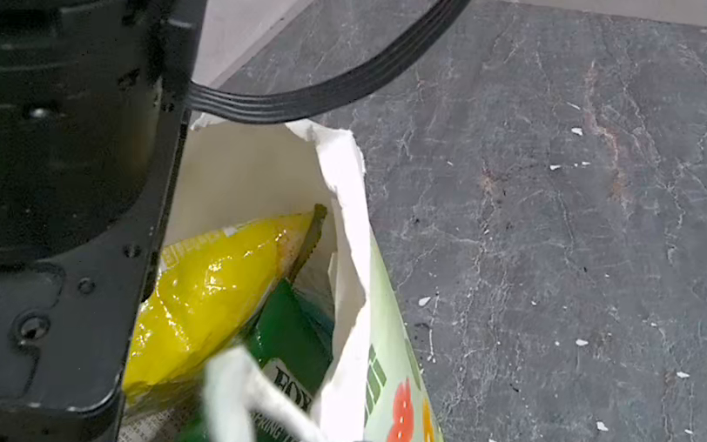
### How far into the scene is pixel (592, 126), counting from the camera?
50.7cm

### How much more remote from the camera is pixel (322, 56) than pixel (497, 117)?
12.6cm

### Pixel (322, 56) from pixel (659, 284), distance?
41.7cm

### Quick check: how far is pixel (592, 126) from pixel (57, 424)?
49.4cm

### If I'm looking through this camera, how far away is pixel (693, 435)?
34.2cm

### When you look at this photo, can you tell me which of the two, pixel (501, 130) or pixel (57, 424), is positioned farther away from the camera that took it?
Pixel (501, 130)

### How far is pixel (693, 435) located from pixel (497, 117)?
28.7cm

### Give me the depth of pixel (659, 284).
40.3cm

